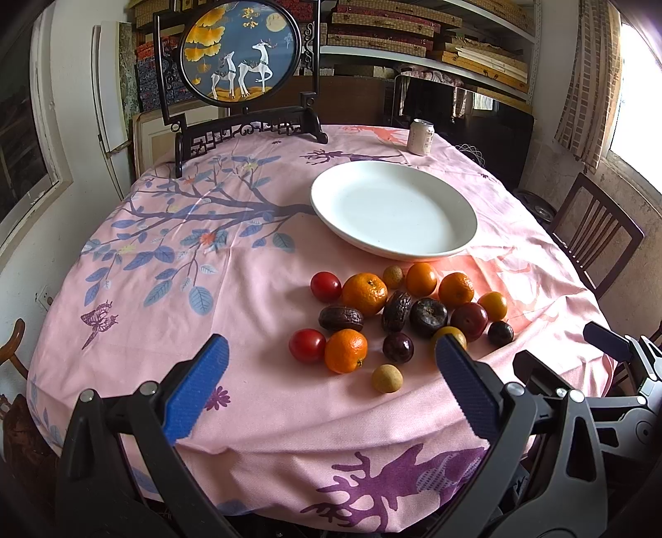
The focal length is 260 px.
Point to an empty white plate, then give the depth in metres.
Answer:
(393, 206), 0.392 metres

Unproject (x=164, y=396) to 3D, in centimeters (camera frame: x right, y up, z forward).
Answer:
(-5.5, -4.4, 6.2)

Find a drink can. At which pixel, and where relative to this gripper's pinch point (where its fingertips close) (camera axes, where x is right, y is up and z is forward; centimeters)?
(420, 137), offset (23.0, 35.6, 43.8)

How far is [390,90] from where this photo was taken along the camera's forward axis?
1.08 metres

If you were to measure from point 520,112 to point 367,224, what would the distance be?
154.8 centimetres

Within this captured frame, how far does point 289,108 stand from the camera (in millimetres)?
577

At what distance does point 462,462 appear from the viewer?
13.4 cm

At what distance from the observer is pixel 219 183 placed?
44.8 centimetres

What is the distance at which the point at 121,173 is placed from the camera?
1068 millimetres

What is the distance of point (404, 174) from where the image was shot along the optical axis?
0.45 m

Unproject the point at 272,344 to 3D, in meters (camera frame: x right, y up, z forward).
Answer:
(-0.054, -0.077, 0.225)

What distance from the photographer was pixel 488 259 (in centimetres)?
32.3

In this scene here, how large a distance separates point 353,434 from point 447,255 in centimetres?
22.0

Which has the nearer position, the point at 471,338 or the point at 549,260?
the point at 471,338

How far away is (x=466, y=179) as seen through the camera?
50.6cm

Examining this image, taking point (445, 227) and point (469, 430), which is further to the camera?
point (445, 227)

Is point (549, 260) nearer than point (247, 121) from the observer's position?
Yes

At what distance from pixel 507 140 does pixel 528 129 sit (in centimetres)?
20.2

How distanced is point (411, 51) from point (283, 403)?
153.1 cm
